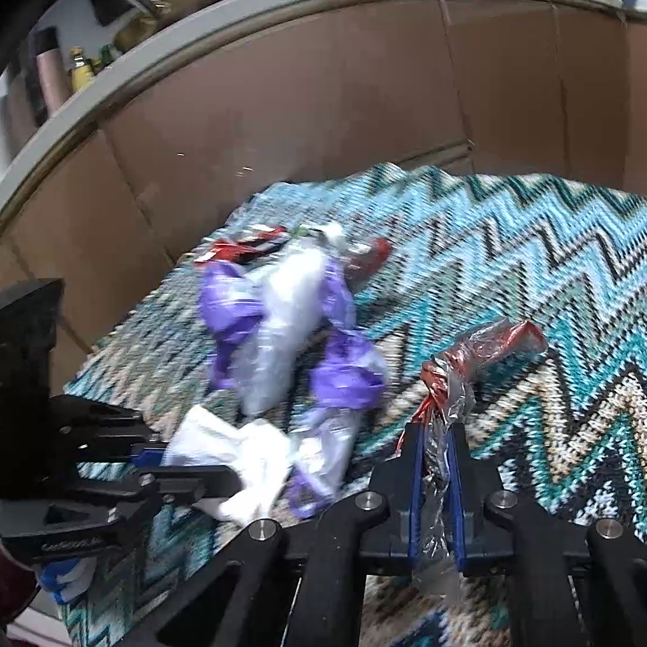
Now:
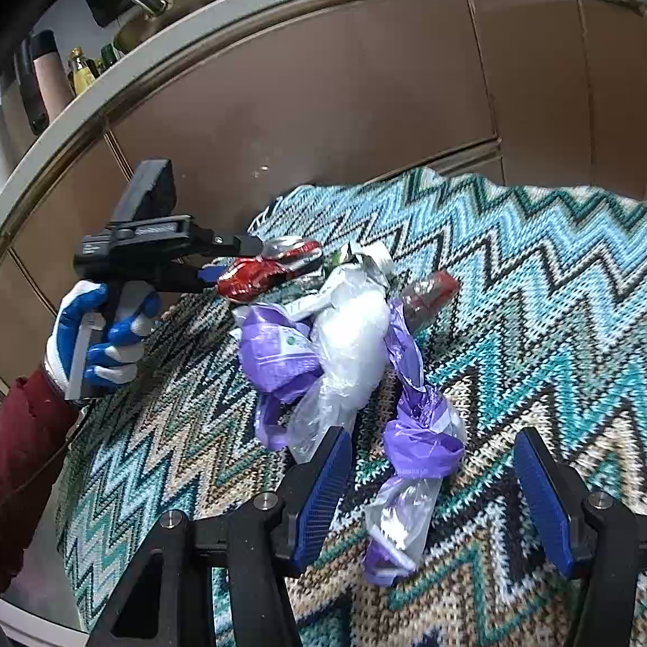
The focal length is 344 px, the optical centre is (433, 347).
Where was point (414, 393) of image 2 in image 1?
[341, 334]
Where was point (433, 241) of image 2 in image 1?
[388, 224]
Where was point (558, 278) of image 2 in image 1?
[497, 249]
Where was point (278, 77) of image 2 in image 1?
[261, 80]
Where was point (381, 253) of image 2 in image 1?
[337, 231]
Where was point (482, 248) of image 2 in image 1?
[430, 227]
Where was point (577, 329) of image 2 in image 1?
[509, 290]
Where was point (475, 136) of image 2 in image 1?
[447, 138]
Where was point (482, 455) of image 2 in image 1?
[406, 397]
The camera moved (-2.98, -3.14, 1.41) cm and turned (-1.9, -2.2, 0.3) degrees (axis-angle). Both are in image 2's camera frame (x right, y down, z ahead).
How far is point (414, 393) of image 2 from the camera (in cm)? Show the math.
In image 1: (341, 334)
Lens distortion: small
Corrected for the turn = (341, 334) rotated by (1.9, 2.2, -0.3) degrees = (355, 323)
Disparity in y = 323 − 393 = -70 px
Pixels from centre = 323 − 347 = -24 px
Depth = (focal length × move down − pixels from centre × move ahead) ÷ disparity = (344 × (-3.14) − (-24) × 1.41) ÷ (-70) = (-1080.16 − (-33.84)) ÷ (-70) = -1046.32 ÷ (-70) = 14.9 cm
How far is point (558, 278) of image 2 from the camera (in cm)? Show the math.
In image 1: (497, 249)
Lens distortion: too large to triangulate
Depth by eye ≈ 21.6 cm
